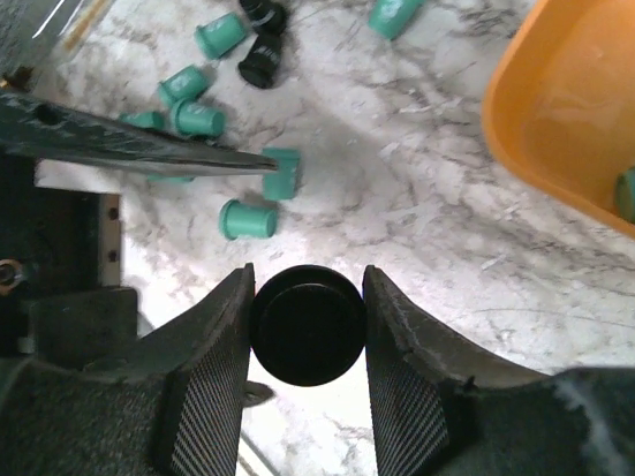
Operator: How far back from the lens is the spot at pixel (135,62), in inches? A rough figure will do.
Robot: Roughly 20 in
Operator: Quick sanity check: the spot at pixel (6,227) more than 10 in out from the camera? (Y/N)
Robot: N
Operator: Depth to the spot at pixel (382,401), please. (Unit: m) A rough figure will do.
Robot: Roughly 0.10 m
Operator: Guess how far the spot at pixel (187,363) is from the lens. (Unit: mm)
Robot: Roughly 76 mm
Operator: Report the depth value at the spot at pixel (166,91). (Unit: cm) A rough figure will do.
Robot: Roughly 43 cm
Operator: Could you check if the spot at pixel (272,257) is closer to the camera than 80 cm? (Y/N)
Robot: Y
